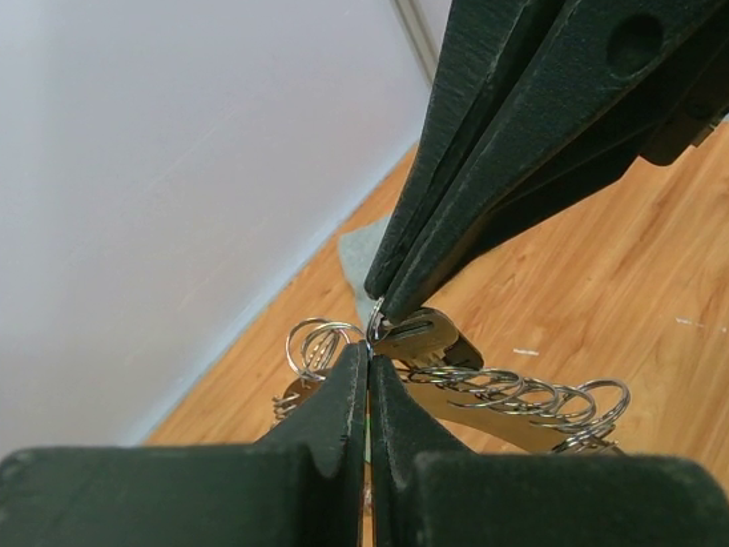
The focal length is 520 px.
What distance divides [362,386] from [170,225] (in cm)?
66.0

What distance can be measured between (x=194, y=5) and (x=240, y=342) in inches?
17.83

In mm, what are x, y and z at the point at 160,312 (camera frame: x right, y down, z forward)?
(-284, 54, 723)

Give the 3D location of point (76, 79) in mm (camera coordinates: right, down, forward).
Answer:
(-331, -223, 606)

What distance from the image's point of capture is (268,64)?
0.750m

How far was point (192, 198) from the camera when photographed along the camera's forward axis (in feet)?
2.365

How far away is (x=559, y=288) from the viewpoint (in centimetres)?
55.6

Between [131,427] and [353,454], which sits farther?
[131,427]

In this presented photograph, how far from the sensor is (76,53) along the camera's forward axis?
601 mm

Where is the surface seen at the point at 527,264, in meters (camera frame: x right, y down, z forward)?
(0.190, -0.011, 0.603)

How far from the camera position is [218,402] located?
69.6cm

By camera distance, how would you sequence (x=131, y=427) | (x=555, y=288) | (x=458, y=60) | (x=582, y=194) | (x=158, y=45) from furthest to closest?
(x=131, y=427), (x=158, y=45), (x=555, y=288), (x=582, y=194), (x=458, y=60)

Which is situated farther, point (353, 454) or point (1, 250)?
point (1, 250)

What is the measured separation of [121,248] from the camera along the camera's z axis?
0.675 m

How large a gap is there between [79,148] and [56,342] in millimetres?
241

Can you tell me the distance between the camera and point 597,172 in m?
0.136

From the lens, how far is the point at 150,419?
0.732m

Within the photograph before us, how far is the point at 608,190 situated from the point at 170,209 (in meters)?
0.560

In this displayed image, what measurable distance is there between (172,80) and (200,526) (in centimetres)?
73.1

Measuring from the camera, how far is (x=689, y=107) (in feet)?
0.386

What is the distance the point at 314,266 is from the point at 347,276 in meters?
0.120

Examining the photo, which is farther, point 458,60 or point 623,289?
point 623,289

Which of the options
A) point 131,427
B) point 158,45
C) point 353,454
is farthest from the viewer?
point 131,427
